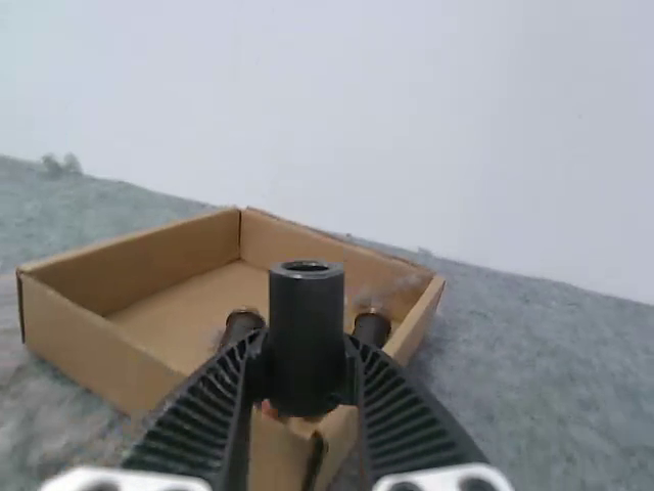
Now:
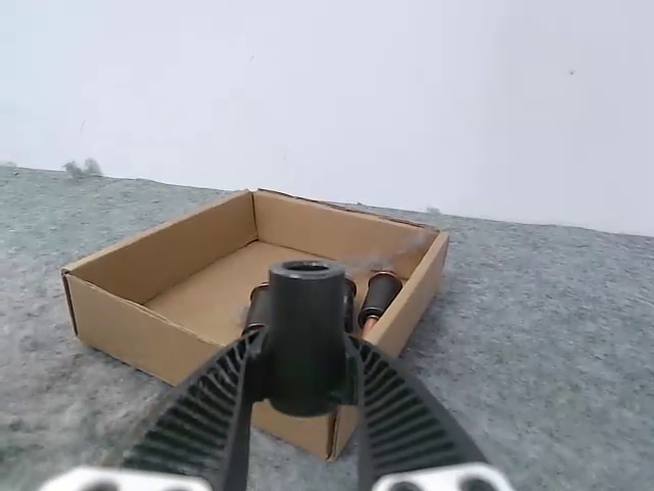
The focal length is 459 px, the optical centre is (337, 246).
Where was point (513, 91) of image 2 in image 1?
[517, 140]
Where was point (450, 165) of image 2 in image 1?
[445, 206]
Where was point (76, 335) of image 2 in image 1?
[22, 342]
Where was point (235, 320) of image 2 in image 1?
[207, 344]
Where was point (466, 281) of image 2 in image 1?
[455, 329]
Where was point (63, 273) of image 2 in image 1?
[18, 273]
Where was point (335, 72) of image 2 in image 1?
[340, 98]
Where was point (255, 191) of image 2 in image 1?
[244, 209]
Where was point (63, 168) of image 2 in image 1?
[41, 159]
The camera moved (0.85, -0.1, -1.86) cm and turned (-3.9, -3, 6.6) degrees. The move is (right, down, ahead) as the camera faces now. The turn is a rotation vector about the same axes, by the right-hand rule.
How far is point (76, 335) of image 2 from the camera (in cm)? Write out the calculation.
In image 1: (22, 342)
Lens distortion: small
With the camera's turn undone = (22, 342) rotated by (3.9, 3, -6.6) degrees = (71, 340)
Parallax in x = 71 - 76 = -5 px, too small to triangulate
Depth by eye ≈ 24.0 cm
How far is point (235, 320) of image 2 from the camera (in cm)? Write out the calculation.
In image 1: (207, 344)
Lens distortion: small
With the camera's turn undone = (207, 344) rotated by (3.9, 3, -6.6) degrees = (244, 323)
Parallax in x = 244 - 235 = 9 px, too small to triangulate
Depth by eye ≈ 26.4 cm
